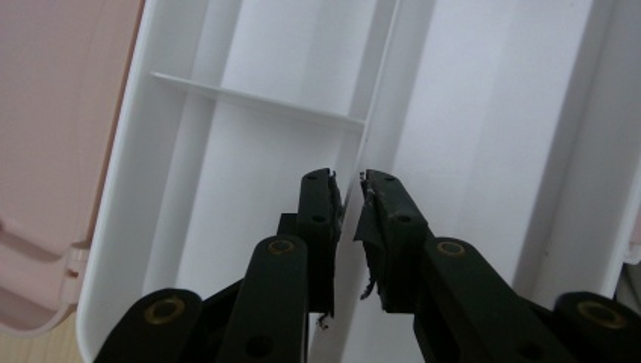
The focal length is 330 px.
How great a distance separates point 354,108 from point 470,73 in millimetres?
45

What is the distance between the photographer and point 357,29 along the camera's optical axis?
5.02 inches

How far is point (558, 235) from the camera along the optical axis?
116mm

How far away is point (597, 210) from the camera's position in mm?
103

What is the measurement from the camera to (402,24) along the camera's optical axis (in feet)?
0.41

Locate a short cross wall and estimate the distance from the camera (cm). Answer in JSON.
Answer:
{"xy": [257, 97], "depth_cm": 11.9}

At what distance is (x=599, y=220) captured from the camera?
0.334 ft

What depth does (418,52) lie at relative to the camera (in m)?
0.12

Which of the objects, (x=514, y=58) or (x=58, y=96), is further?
(x=58, y=96)

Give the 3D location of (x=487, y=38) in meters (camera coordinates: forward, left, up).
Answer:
(0.121, -0.062, 0.053)

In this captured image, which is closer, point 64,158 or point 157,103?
point 157,103

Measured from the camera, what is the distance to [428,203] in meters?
0.12

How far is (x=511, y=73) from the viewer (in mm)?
120

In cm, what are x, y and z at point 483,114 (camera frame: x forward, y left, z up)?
(12.1, -6.0, 2.5)

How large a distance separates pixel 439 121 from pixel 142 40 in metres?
0.11

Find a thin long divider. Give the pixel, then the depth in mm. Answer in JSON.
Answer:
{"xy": [378, 68], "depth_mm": 126}

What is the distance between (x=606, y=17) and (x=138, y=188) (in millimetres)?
178

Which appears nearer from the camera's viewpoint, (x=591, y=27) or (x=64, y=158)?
(x=591, y=27)
